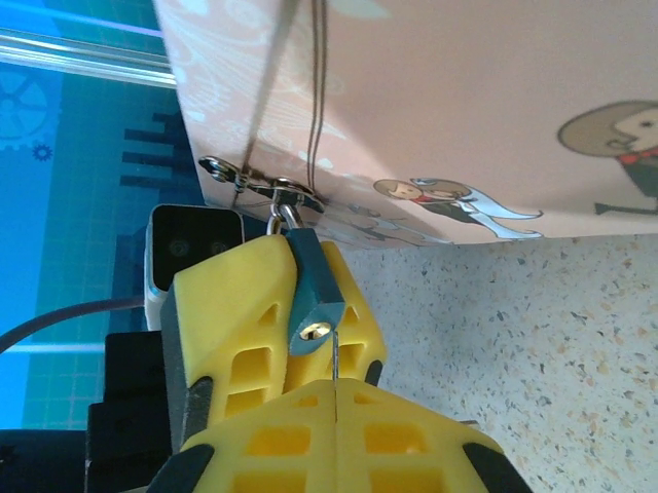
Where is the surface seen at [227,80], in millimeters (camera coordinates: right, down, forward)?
(-16, -26, 61)

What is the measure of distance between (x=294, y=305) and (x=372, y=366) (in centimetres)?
3.6

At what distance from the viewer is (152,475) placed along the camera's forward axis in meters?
0.130

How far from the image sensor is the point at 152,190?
2.368 feet

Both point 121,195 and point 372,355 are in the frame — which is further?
point 121,195

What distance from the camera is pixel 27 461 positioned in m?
0.170

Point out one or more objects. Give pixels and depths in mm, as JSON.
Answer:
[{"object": "keyhole", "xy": [314, 329], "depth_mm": 98}, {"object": "key", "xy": [334, 362], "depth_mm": 108}, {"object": "pink tin", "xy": [463, 103], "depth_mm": 51}, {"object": "speckled table", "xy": [535, 339], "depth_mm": 155}, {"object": "padlock", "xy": [312, 293], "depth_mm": 93}]

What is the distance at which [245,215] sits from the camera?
0.198m

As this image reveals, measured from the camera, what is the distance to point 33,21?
2.096 ft

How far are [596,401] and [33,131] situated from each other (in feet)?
2.785

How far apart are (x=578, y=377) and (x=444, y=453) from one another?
3.96 inches

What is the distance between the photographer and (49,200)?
67.5cm

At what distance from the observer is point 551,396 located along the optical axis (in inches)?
5.73

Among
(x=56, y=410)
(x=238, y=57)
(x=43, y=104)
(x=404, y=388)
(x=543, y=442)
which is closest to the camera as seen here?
(x=238, y=57)

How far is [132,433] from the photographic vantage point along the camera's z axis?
0.428 ft

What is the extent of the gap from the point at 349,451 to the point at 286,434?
0.051 feet

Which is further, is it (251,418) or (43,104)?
(43,104)

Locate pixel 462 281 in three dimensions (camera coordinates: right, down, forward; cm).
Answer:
(6.7, 1.6, 20.5)
